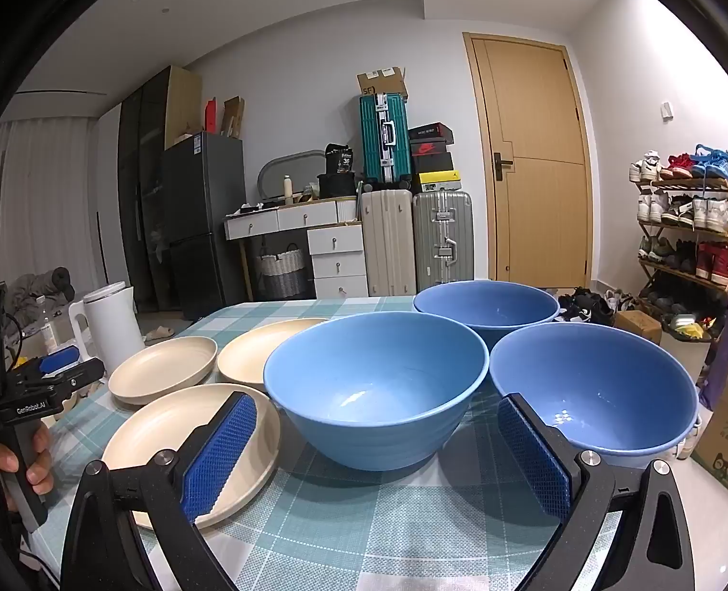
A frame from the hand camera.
> Tell me the distance from the camera to the spot at 365,126.
approx. 5.7 ft
> I want to know how far the spot at 492,140 is from the camera.
approx. 6.7 ft
> How much further from the lens than the spot at 426,254 is the spot at 194,269?
approx. 1.2 ft
> Relative to the camera, is the spot at 378,116 nearer than the spot at 200,261? Yes or no?
yes
